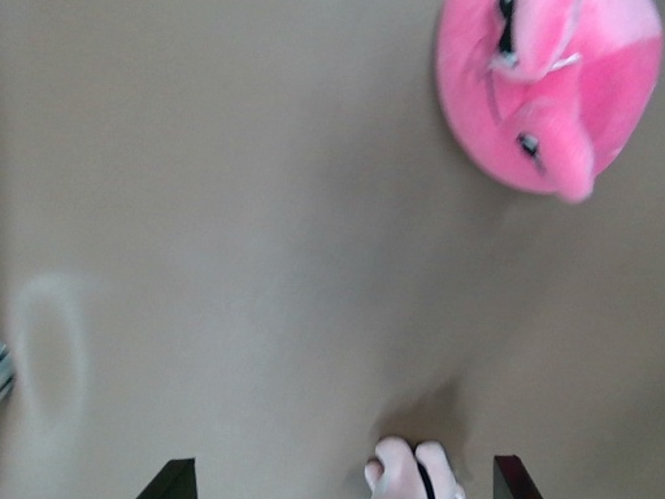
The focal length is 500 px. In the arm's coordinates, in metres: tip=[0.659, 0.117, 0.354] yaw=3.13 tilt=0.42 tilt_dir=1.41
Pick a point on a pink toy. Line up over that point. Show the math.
Pink toy: pixel (550, 52)
Going straight down, the gripper lands at: (386, 153)
Error right in the image ≈ 0.092 m
Error up in the image ≈ 0.105 m
Image right, in the arm's axes = (cos(yaw), sin(yaw)) = (cos(3.13), sin(3.13)) = (-1.000, 0.012)
Image up, in the arm's axes = (-sin(yaw), cos(yaw)) = (-0.012, -1.000)
Move = error right * image right + error up * image up = 0.092 * (-1.000, 0.012) + 0.105 * (-0.012, -1.000) = (-0.093, -0.104) m
New position = tip + move = (0.659, 0.117) + (-0.093, -0.104) = (0.566, 0.013) m
Length of the move = sqrt((-0.093)^2 + (-0.104)^2) = 0.140 m
Lined up already (within 0.02 m)? 0.140 >= 0.02, so no
